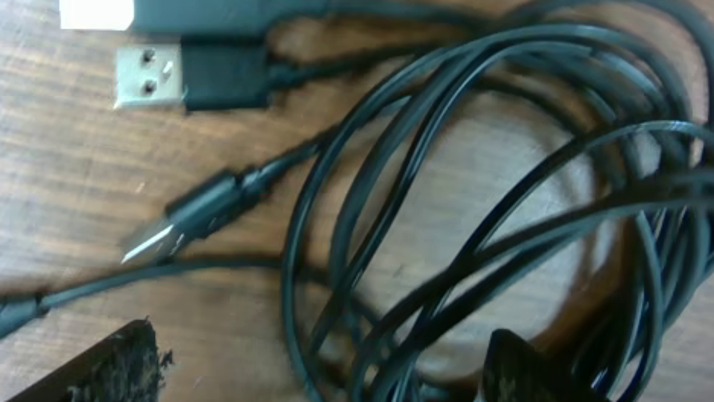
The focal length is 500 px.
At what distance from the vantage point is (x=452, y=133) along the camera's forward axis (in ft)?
0.393

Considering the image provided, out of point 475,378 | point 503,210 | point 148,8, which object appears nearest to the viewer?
point 148,8

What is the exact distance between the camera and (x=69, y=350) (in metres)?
0.113

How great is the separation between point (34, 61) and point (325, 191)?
0.066 m

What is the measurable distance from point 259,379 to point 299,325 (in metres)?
0.018

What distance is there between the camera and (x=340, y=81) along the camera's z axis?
0.109 m

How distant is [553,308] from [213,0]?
0.120 m

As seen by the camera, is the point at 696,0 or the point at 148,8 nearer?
the point at 148,8

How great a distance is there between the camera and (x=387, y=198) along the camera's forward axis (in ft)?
0.387

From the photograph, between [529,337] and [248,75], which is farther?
[529,337]

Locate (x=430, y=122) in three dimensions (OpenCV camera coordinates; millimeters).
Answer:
(16, -17, 109)

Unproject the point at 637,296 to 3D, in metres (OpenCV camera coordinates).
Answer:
(0.074, 0.025, 0.135)

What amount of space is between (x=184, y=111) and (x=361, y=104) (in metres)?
0.038

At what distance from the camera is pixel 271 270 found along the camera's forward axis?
4.68 inches

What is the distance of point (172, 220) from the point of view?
0.103 metres

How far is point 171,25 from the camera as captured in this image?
90mm

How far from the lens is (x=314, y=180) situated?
4.33 inches

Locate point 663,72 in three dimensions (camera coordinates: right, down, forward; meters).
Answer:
(0.069, -0.029, 0.113)

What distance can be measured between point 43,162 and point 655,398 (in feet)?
0.623

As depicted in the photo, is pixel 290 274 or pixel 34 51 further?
pixel 290 274

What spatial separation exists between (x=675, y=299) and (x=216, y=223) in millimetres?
119

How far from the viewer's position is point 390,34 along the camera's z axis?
0.108 meters

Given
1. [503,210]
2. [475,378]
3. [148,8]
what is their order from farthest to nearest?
1. [475,378]
2. [503,210]
3. [148,8]
